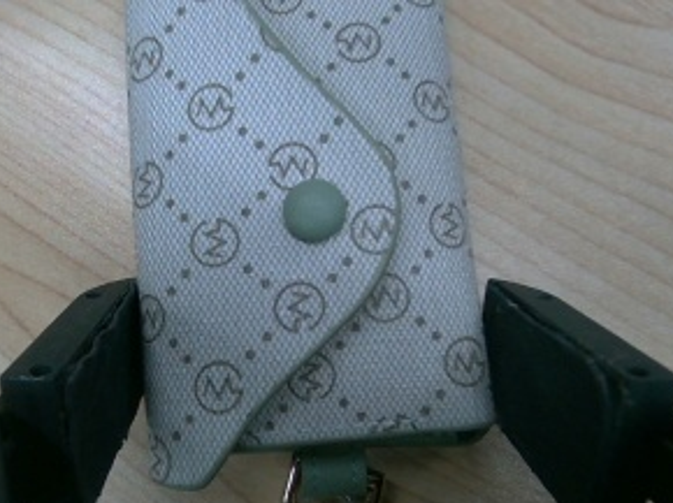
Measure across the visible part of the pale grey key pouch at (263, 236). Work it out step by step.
Physical span ≈ 5.3 cm
Edge pixels: (137, 246), (465, 222)
Span in pixels = sqrt((465 - 137)^2 + (246 - 222)^2) = 329 px
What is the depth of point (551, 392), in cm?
7.1
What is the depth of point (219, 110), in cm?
7.7
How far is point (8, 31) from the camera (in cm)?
11.8
